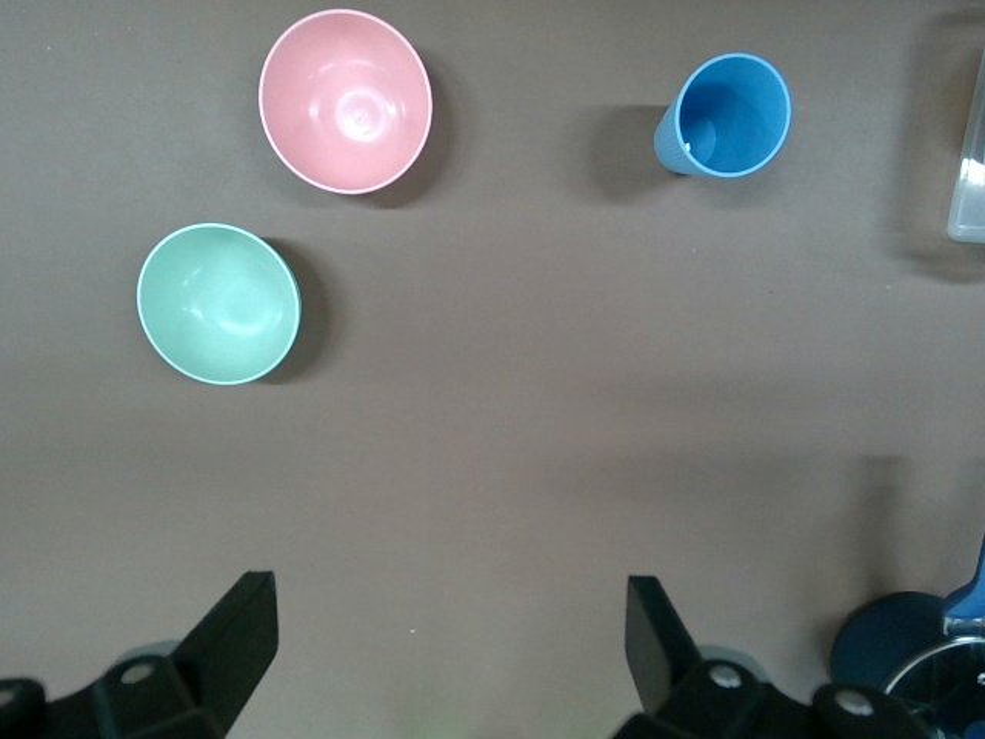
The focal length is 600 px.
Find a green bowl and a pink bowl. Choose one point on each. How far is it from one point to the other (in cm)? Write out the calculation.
Green bowl: pixel (217, 293), depth ~ 53.5 cm
Pink bowl: pixel (343, 80), depth ~ 49.7 cm
Gap in the image plane ~ 21.3 cm
Depth gap = 53.5 - 49.7 = 3.8 cm
Straight-line distance = sqrt(gap in the image plane**2 + depth gap**2) = sqrt(21.3**2 + 3.8**2) = 21.6 cm
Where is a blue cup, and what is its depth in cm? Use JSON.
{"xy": [727, 123], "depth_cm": 49.9}
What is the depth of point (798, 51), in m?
0.508
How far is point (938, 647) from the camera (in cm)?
52.4
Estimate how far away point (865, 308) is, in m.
0.557
